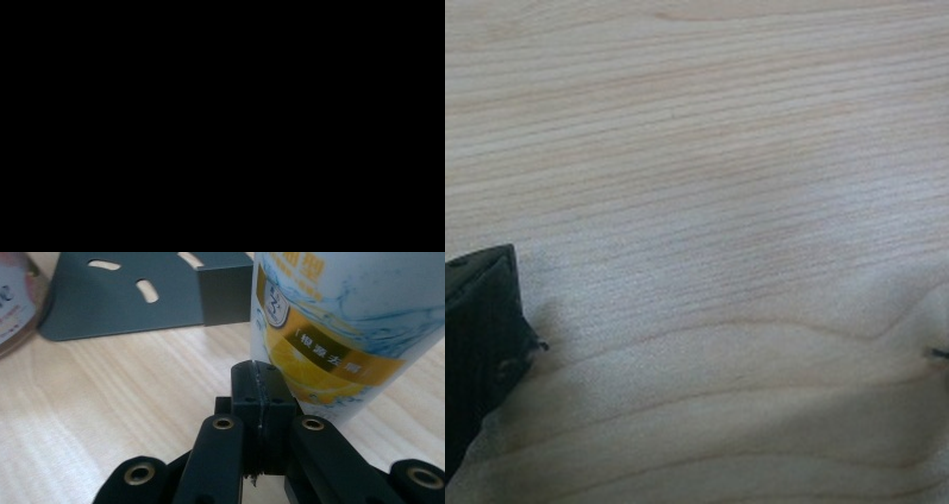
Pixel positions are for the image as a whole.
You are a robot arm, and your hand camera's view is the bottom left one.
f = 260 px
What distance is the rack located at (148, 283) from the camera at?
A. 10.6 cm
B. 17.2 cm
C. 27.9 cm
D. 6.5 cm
B

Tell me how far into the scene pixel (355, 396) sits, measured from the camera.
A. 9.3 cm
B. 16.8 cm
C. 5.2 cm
A

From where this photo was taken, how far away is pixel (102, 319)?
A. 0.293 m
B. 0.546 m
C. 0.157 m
C

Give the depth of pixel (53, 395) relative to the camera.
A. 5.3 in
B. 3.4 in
A

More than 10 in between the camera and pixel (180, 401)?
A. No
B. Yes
A

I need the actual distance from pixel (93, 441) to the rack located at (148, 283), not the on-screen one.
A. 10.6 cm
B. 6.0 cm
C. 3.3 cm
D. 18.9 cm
A

